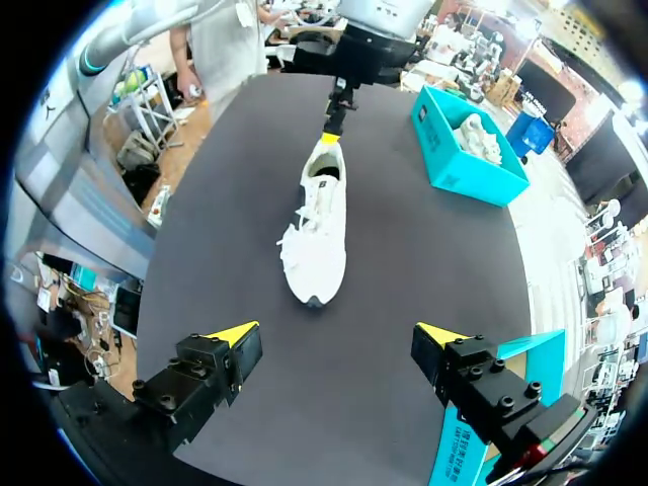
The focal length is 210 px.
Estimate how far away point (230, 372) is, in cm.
6.9
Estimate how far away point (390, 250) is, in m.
0.415
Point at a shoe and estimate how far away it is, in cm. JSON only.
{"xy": [314, 253], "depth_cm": 31.8}
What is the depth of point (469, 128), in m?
0.532
